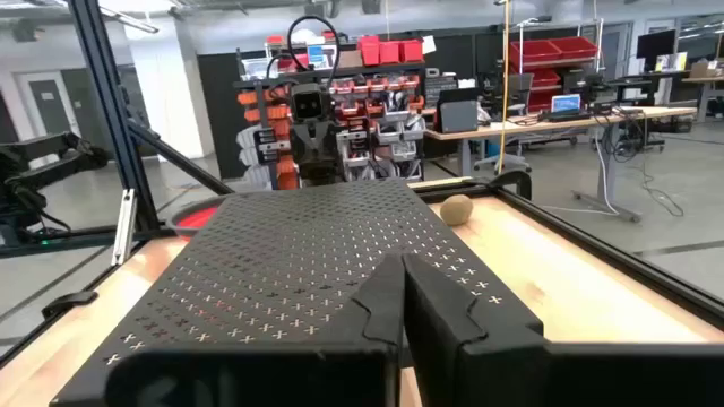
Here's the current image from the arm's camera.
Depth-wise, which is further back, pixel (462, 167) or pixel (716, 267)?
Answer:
Pixel (462, 167) is further away.
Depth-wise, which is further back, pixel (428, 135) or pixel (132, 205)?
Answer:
Pixel (428, 135) is further away.
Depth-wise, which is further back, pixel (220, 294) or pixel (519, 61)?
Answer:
Pixel (519, 61) is further away.
